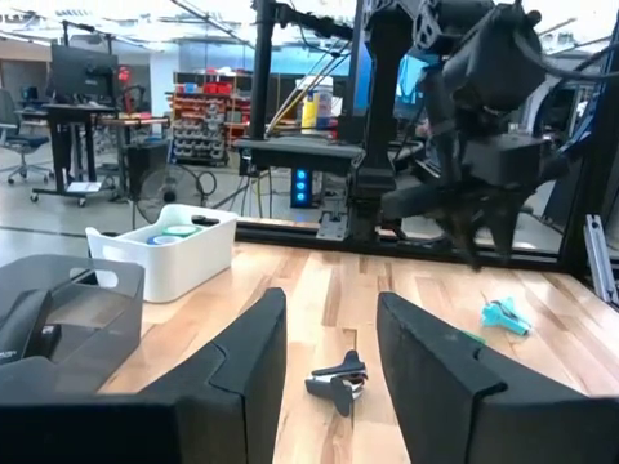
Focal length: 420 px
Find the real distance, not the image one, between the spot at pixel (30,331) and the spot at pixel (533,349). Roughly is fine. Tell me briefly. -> Straight line: 21 inches.
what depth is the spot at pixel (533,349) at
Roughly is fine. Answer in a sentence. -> Its depth is about 20 inches.
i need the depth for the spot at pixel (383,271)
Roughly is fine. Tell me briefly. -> About 28 inches from the camera.
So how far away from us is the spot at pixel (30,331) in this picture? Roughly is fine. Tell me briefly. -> Approximately 15 inches.
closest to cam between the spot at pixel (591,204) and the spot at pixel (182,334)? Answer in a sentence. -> It looks like the spot at pixel (182,334) is nearer.
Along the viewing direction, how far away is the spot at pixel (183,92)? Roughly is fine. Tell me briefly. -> Roughly 164 inches.
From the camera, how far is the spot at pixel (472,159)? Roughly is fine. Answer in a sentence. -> It's roughly 16 inches from the lens.
